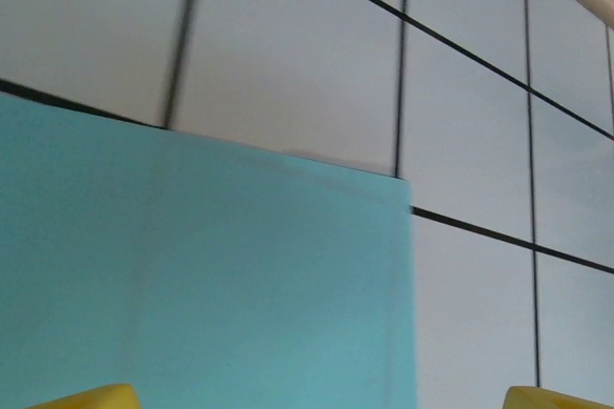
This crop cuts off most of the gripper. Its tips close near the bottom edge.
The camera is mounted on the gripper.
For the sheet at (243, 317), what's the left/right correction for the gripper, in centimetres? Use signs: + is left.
+2.6

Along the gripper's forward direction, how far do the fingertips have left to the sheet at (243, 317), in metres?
0.050

